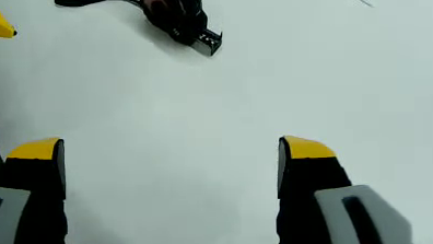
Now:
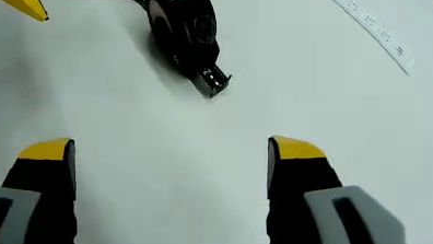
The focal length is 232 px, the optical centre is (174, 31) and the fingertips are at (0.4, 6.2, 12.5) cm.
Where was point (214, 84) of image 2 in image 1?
[211, 44]
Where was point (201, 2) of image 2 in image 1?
out of view
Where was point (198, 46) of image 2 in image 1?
[191, 15]
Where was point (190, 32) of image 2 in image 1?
[184, 4]
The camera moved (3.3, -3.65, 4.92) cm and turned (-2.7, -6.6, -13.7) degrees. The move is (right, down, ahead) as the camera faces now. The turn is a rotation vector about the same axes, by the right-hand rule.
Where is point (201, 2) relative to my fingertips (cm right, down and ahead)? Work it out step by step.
In image 1: out of view, so can't triangulate
Depth ~ 20.5 cm
Right of the camera = (x - centre x) * depth / focal length = (201 - 174) * 20.5 / 232 = 2.4 cm
Down from the camera = (y - centre y) * depth / focal length = (2 - 31) * 20.5 / 232 = -2.6 cm
From the fingertips = (right, down, depth) - fingertips = (2.4, -2.6, 20.5) - (0.4, 6.2, 12.5) = (2.0, -8.8, 8.0) cm
Between the fingers? no
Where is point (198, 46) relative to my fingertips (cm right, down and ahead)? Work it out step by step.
In image 1: (191, 15)
Lens distortion: small
Corrected for the turn = (191, 15) rotated by (2.7, 6.6, 13.7) degrees = (223, 12)
Parallax in y = 12 - 46 = -34 px
Pixels from centre = 12 - 31 = -19 px
Depth = (focal length * move down - pixels from centre * move ahead) / parallax = (232 * (-3.65) - (-19) * 4.92) / (-34) = (-846.8 - (-93.48)) / (-34) = -753.32 / (-34) = 22.2 cm
Right of the camera = (x - centre x) * depth / focal length = (198 - 174) * 22.2 / 232 = 2.3 cm
Down from the camera = (y - centre y) * depth / focal length = (46 - 31) * 22.2 / 232 = 1.4 cm
From the fingertips = (right, down, depth) - fingertips = (2.3, 1.4, 22.2) - (0.4, 6.2, 12.5) = (1.9, -4.8, 9.7) cm
Between the fingers? no
